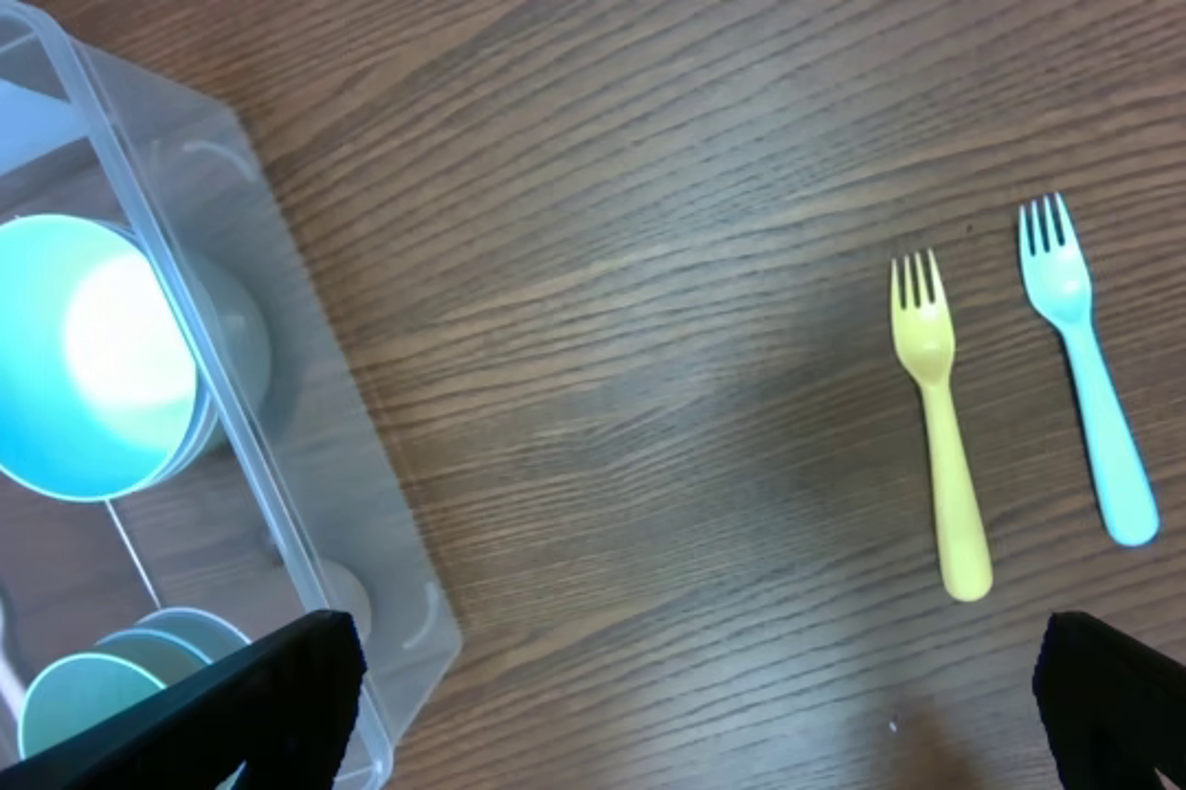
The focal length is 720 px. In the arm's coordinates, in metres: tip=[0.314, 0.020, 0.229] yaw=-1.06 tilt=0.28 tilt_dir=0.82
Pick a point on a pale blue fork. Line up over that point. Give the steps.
Pale blue fork: at (1053, 260)
Spot straight below the gripper: (736, 386)
Error right in the image ≈ 0.133 m
Error up in the image ≈ 0.059 m
Image right, in the arm's axes = (cos(yaw), sin(yaw)) = (cos(-1.06), sin(-1.06)) = (0.489, -0.872)
Image up, in the arm's axes = (-sin(yaw), cos(yaw)) = (0.872, 0.489)
Move = error right × image right + error up × image up = 0.133 × (0.489, -0.872) + 0.059 × (0.872, 0.489) = (0.116, -0.087) m
Target = tip + move = (0.314, 0.020) + (0.116, -0.087) = (0.430, -0.067) m
Length of the move = √(0.116² + (-0.087)²) = 0.145 m
Lined up to begin with (within 0.02 m)? 0.145 ≥ 0.02, so no
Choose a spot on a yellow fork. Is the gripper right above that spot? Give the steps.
Yellow fork: at (921, 319)
Spot straight below the gripper: (736, 386)
Error right in the image ≈ 0.080 m
Error up in the image ≈ 0.033 m
Image right, in the arm's axes = (cos(yaw), sin(yaw)) = (cos(-1.06), sin(-1.06)) = (0.489, -0.872)
Image up, in the arm's axes = (-sin(yaw), cos(yaw)) = (0.872, 0.489)
Move = error right × image right + error up × image up = 0.080 × (0.489, -0.872) + 0.033 × (0.872, 0.489) = (0.068, -0.054) m
Target = tip + move = (0.314, 0.020) + (0.068, -0.054) = (0.382, -0.034) m
Length of the move = √(0.068² + (-0.054)²) = 0.087 m
Lined up (within 0.02 m)? 0.087 ≥ 0.02, so no
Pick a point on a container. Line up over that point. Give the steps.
Container: at (119, 152)
Spot straight below the gripper: (736, 386)
Error right in the image ≈ -0.211 m
Error up in the image ≈ 0.093 m
Image right, in the arm's axes = (cos(yaw), sin(yaw)) = (cos(-1.06), sin(-1.06)) = (0.489, -0.872)
Image up, in the arm's axes = (-sin(yaw), cos(yaw)) = (0.872, 0.489)
Move = error right × image right + error up × image up = -0.211 × (0.489, -0.872) + 0.093 × (0.872, 0.489) = (-0.022, 0.229) m
Target = tip + move = (0.314, 0.020) + (-0.022, 0.229) = (0.292, 0.249) m
Length of the move = √((-0.022)² + 0.229²) = 0.230 m
Lined up to begin with (within 0.02 m)? 0.230 ≥ 0.02, so no
